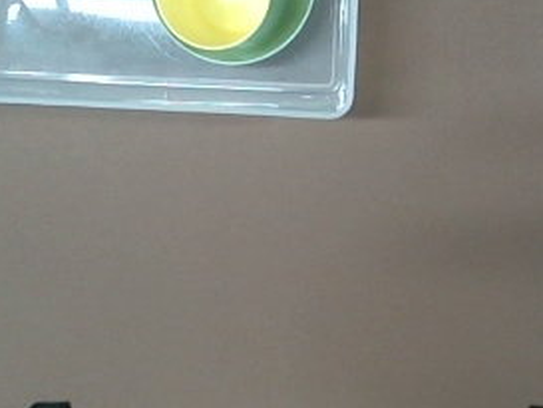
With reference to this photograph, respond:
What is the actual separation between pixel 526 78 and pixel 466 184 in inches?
3.68

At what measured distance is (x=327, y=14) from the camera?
22.88 inches

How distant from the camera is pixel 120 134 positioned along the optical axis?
0.62 meters

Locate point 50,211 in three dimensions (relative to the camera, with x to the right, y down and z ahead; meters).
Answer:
(-0.174, 0.005, 0.635)

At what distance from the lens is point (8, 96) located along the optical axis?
21.53 inches

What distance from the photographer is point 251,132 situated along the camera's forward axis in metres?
0.60

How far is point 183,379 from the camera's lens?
652 millimetres

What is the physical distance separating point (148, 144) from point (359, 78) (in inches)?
6.81

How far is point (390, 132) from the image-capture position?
0.59 meters

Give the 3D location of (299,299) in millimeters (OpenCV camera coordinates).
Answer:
(24, 76, 627)

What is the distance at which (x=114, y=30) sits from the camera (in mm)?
602

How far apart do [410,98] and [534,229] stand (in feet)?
0.47

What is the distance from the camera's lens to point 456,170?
592 millimetres

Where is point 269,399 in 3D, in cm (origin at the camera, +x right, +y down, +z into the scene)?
(0.0, 16.0, 64.7)

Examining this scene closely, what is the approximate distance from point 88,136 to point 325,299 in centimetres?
22.7

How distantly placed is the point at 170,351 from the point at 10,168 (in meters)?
0.19

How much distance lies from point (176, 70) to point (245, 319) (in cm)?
20.6

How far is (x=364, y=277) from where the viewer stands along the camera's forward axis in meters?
0.62
